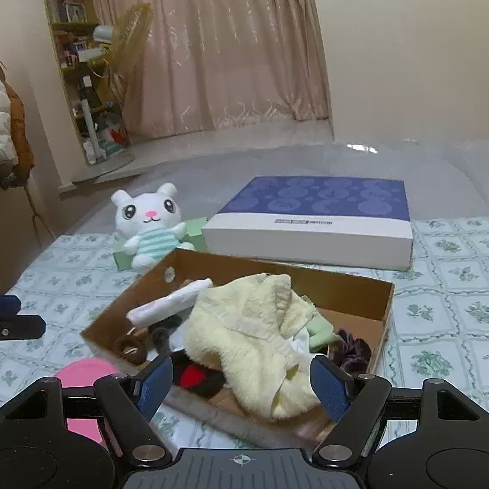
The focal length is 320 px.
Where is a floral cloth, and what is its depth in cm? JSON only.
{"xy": [487, 312], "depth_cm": 34.4}
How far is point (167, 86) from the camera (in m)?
1.80
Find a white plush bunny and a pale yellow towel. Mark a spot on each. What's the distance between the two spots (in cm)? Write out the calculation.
White plush bunny: pixel (148, 219), depth ≈ 53.3 cm
Pale yellow towel: pixel (241, 323), depth ≈ 33.0 cm
Gap across the image ≈ 22.3 cm
Depth gap = 53.3 - 33.0 = 20.3 cm
Total distance = sqrt(gap across the image^2 + depth gap^2) = sqrt(22.3^2 + 20.3^2) = 30.2 cm
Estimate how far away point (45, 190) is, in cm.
147.6
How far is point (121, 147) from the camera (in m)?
1.91
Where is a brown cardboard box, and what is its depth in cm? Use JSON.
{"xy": [357, 304], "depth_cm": 39.0}
